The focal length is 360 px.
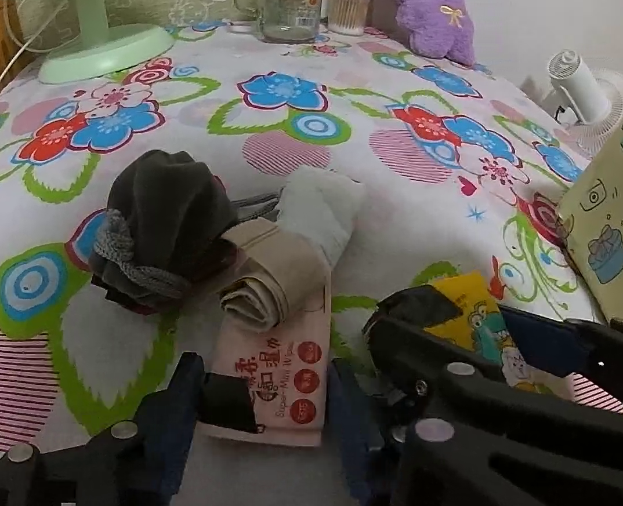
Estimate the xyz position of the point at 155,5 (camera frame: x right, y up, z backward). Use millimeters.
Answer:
(-210, 367, -391)

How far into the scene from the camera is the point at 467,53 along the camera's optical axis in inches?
17.22

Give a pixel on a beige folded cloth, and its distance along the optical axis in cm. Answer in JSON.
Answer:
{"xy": [276, 274], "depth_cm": 11.2}

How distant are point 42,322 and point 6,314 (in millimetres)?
23

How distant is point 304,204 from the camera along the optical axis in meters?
0.148

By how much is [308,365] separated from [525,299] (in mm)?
127

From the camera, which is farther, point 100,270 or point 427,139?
point 427,139

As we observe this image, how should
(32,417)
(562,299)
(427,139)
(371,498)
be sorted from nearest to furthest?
(371,498) < (32,417) < (562,299) < (427,139)

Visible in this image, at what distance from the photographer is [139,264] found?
10.8 centimetres

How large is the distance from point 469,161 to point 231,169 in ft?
0.564

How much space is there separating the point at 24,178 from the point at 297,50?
0.318 meters

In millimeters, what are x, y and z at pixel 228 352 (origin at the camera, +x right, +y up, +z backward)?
(-27, -33, -114)

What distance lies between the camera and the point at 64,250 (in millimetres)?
144

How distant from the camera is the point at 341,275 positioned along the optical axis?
0.517 feet

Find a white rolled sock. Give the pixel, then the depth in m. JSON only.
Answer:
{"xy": [322, 210], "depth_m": 0.149}

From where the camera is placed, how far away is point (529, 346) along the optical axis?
0.115 m

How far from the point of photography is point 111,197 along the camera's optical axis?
0.370ft

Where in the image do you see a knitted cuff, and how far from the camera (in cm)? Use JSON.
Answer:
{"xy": [160, 228], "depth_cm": 11.0}

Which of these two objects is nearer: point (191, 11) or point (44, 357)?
point (44, 357)

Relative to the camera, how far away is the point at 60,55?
0.293m

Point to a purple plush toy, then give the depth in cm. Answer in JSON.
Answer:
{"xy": [430, 2], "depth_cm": 39.3}
